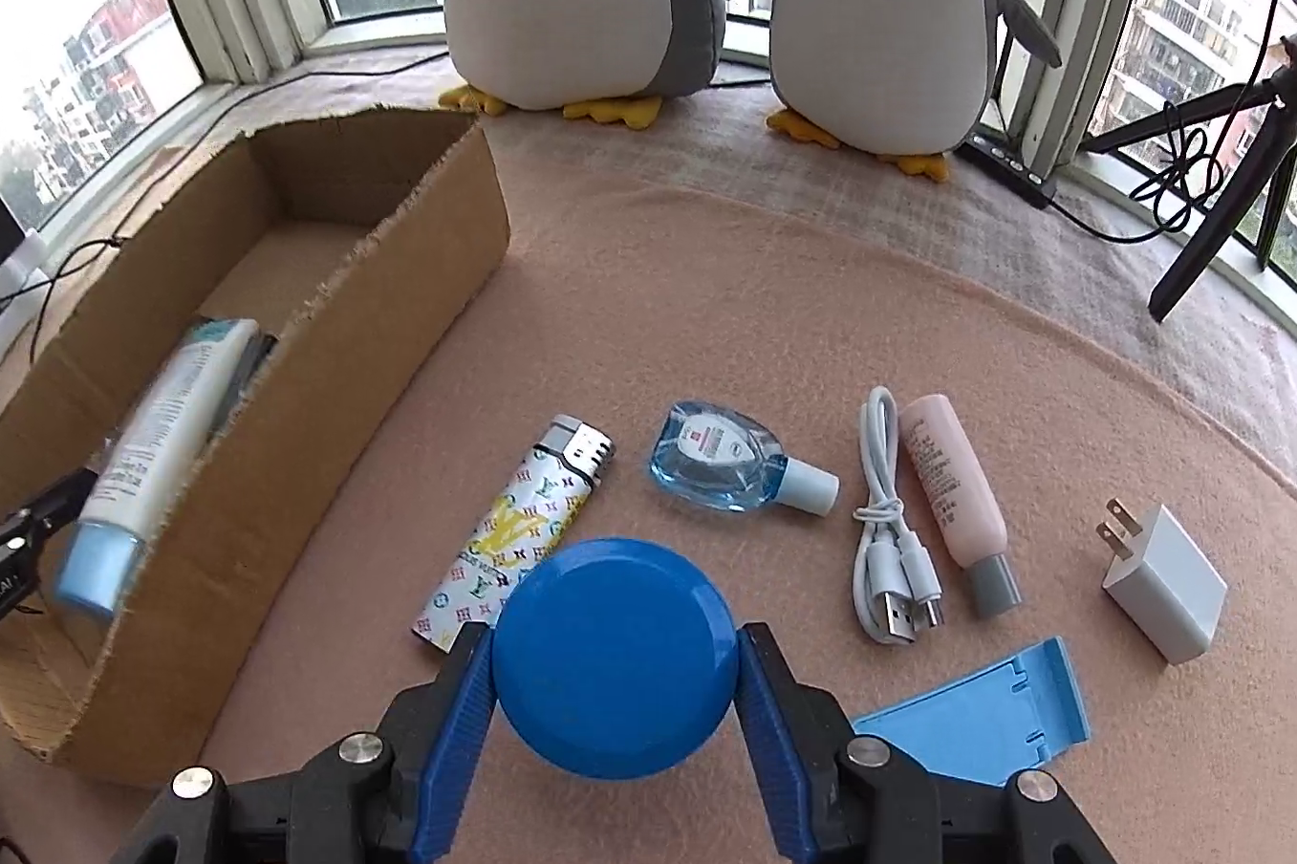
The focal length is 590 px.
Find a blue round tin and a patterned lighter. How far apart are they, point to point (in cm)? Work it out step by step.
Blue round tin: pixel (611, 681), depth ≈ 10.2 cm
Patterned lighter: pixel (529, 519), depth ≈ 16.8 cm
Difference across the image ≈ 3.5 cm
Depth difference = 16.8 − 10.2 = 6.6 cm
Distance = √(difference across the image² + depth difference²) = √(3.5² + 6.6²) = 7.5 cm
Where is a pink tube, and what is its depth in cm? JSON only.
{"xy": [955, 490], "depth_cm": 15.4}
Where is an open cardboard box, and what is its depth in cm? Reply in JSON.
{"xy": [381, 280], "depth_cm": 16.3}
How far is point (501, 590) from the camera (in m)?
0.16
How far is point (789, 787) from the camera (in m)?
0.07
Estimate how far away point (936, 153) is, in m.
0.25
